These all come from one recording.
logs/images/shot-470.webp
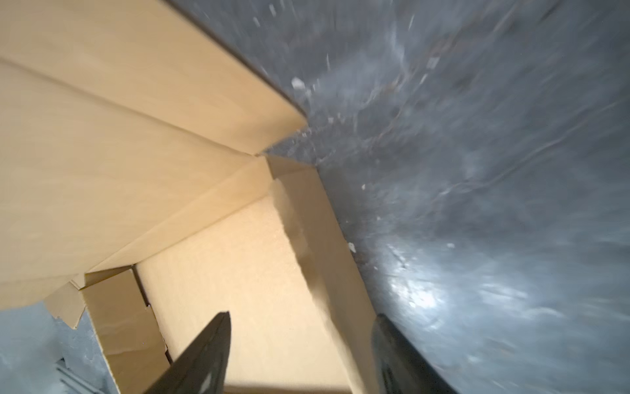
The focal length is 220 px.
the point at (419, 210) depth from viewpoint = 12.4 centimeters
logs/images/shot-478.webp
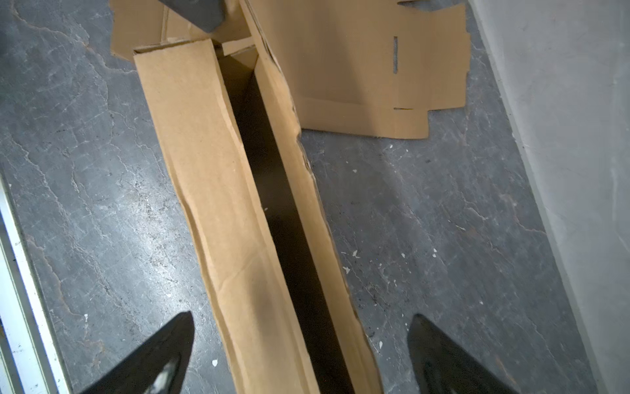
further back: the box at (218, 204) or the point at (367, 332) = the point at (367, 332)
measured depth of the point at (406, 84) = 34.6 centimeters
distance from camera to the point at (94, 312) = 26.2 centimeters
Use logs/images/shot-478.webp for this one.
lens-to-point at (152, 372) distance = 7.0 centimeters
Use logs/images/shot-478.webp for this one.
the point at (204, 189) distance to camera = 13.6 centimeters
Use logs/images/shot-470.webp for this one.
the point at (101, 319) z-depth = 23.7 centimeters
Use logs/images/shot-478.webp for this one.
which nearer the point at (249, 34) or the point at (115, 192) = the point at (249, 34)
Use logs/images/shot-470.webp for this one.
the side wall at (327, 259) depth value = 11.4 centimeters
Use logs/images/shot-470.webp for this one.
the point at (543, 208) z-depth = 10.1 centimeters
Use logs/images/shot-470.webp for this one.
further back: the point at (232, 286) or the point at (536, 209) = the point at (232, 286)
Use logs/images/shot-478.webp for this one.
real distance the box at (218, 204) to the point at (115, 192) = 22.6 centimeters
